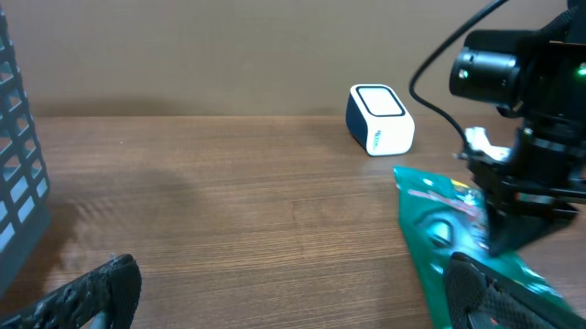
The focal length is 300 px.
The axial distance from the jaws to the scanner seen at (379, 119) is 39.3 centimetres.
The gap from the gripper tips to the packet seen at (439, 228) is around 31.2 centimetres.
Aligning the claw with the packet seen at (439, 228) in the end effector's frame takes 17.3 centimetres right and 15.0 centimetres down.
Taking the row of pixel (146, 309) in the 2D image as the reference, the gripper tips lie above it.
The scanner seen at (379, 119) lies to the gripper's right.
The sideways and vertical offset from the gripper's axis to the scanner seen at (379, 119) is 13.7 centimetres right and 7.2 centimetres down.
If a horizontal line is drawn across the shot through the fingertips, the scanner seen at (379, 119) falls above it.
